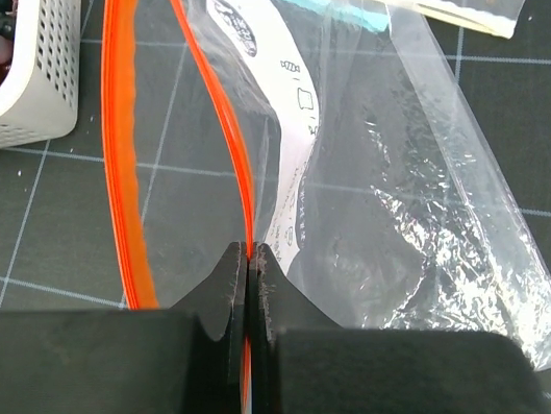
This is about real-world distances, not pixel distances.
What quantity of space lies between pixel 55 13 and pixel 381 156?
0.857 feet

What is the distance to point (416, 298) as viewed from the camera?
267 mm

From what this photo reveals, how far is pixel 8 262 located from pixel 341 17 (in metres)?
0.326

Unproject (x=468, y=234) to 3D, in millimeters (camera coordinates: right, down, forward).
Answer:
(125, 18, 270)

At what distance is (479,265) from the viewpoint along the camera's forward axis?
26.4 centimetres

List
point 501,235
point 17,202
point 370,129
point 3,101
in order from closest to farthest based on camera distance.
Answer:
point 3,101 < point 501,235 < point 370,129 < point 17,202

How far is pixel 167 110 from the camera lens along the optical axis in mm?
325

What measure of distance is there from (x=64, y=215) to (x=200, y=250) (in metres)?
0.120

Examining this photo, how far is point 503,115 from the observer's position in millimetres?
283

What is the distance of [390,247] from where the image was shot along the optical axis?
0.277 meters

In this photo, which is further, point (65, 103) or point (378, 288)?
point (65, 103)

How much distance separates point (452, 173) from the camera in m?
0.280

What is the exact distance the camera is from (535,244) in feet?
0.858

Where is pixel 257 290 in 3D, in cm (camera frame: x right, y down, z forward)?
(-0.5, 2.3, 11.1)

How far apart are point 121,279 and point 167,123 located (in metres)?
0.126

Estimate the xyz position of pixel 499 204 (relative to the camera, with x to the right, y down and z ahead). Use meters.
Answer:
(0.145, -0.001, 0.270)

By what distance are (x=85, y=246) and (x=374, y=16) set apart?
0.928ft

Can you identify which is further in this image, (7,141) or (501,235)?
(7,141)

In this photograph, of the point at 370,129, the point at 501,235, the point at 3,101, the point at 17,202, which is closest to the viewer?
the point at 3,101

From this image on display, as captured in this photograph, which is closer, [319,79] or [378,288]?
[378,288]

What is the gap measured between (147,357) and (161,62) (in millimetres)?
341

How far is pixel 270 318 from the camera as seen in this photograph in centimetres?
8.2

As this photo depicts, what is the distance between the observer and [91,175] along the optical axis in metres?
0.322
